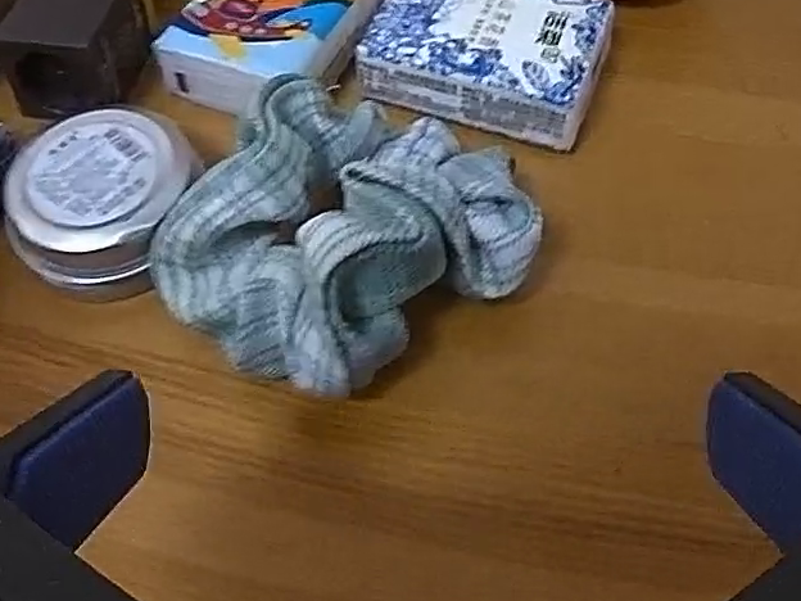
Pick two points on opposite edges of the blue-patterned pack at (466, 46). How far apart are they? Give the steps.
True size ≈ 6.6 cm
Endpoints: (370, 22), (597, 79)
Apparent size = √((597 - 370)² + (79 - 22)²) = 234 px
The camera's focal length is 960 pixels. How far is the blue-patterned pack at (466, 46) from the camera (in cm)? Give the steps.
Depth = focal length × true size / apparent size = 960 × 6.6 / 234 = 27.1 cm
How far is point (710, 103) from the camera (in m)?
0.284
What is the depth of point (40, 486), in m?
0.097
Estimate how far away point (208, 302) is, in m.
0.215
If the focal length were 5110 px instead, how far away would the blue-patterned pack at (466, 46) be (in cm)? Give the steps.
Depth = focal length × true size / apparent size = 5110 × 6.6 / 234 = 144.1 cm
